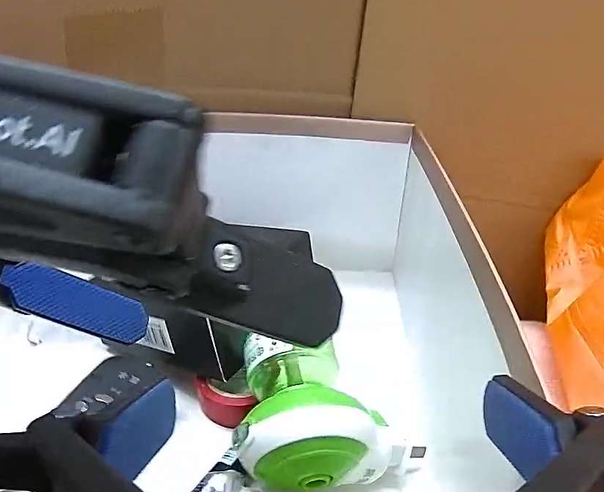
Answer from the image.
<question>Tell me the distance from the camera to the spot at pixel <516, 108>. Use a full sentence.</question>
<answer>The distance from the camera to the spot at pixel <516, 108> comes out to 35.2 centimeters.</answer>
<question>Of the spot at pixel <346, 294> and the spot at pixel <211, 5>, which one is farther from the camera? Use a full sentence.</question>
<answer>Of the two, the spot at pixel <211, 5> and the spot at pixel <346, 294>, the farther is the spot at pixel <346, 294>.</answer>
<question>Depth of the spot at pixel <597, 437> from the viewer? Use a full sentence.</question>
<answer>In camera coordinates, the spot at pixel <597, 437> has a depth of 8.1 centimeters.</answer>
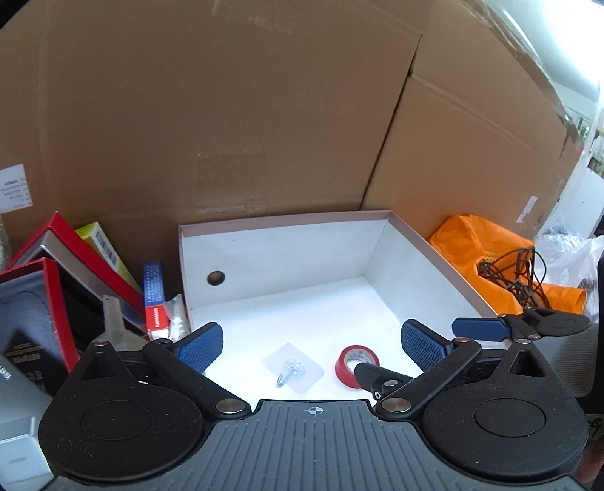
<question>Tell me the distance from the camera to the spot at pixel <225, 195>. Use a full sentence.</question>
<answer>The distance from the camera to the spot at pixel <225, 195> comes out to 24.7 centimeters.</answer>
<question>Of the spot at pixel <302, 100> and the spot at pixel <175, 257>, which one is farther from the camera? Use a full sentence.</question>
<answer>Of the two, the spot at pixel <175, 257> and the spot at pixel <302, 100>, the farther is the spot at pixel <175, 257>.</answer>
<question>Depth of the spot at pixel <398, 309> from the viewer? Use a full sentence.</question>
<answer>In camera coordinates, the spot at pixel <398, 309> has a depth of 36.6 centimeters.</answer>
